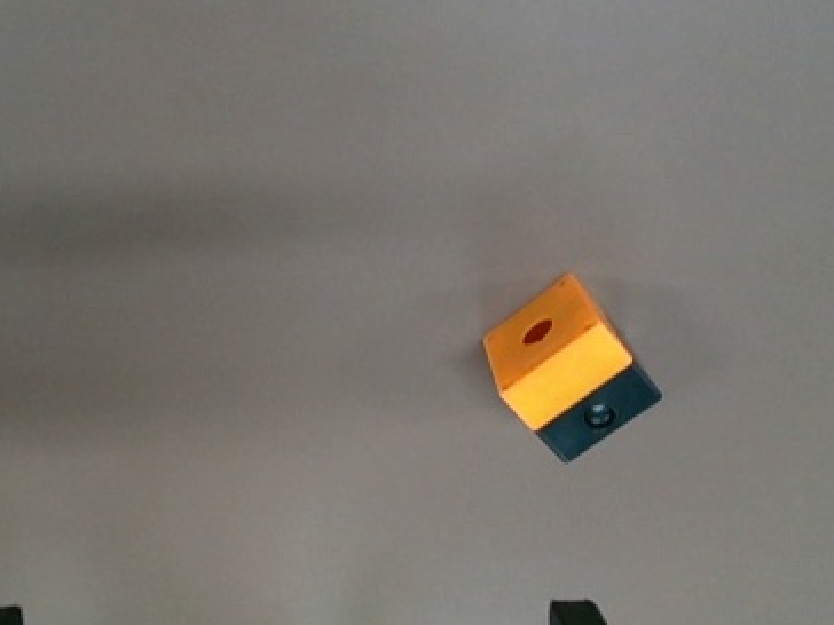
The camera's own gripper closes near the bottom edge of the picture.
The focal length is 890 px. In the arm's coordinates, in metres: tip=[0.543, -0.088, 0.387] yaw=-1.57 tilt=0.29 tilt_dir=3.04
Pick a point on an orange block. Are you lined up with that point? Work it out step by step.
Orange block: at (557, 346)
Where the gripper would land: (338, 133)
Error right in the image ≈ 0.125 m
Error up in the image ≈ -0.110 m
Image right, in the arm's axes = (cos(yaw), sin(yaw)) = (cos(-1.57), sin(-1.57)) = (0.001, -1.000)
Image up, in the arm's axes = (-sin(yaw), cos(yaw)) = (1.000, 0.001)
Move = error right * image right + error up * image up = 0.125 * (0.001, -1.000) + (-0.110) * (1.000, 0.001) = (-0.110, -0.125) m
Goal = tip + move = (0.543, -0.088) + (-0.110, -0.125) = (0.433, -0.213) m
Length of the move = sqrt((-0.110)^2 + (-0.125)^2) = 0.167 m
Lined up (within 0.02 m)? 0.167 >= 0.02, so no
